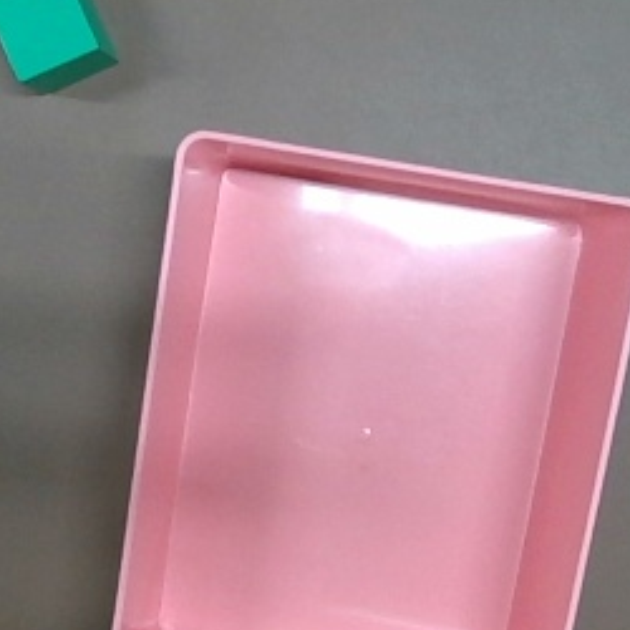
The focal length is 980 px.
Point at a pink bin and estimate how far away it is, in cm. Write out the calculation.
Location: (154, 469)
Opposite edges: (140, 426), (597, 501)
Size in the image = √((597 − 140)² + (501 − 426)²) = 463 px
True size ≈ 24.5 cm
Distance = focal length × true size / size in the image = 980 × 24.5 / 463 = 51.9 cm
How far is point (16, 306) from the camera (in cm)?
60.1
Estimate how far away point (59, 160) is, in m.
0.589
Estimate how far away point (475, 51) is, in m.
0.576
